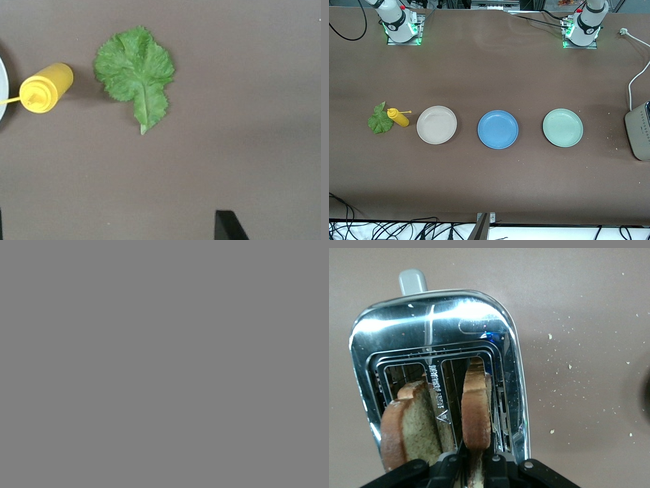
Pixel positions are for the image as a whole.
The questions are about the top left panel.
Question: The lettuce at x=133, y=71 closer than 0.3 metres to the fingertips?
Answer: Nope

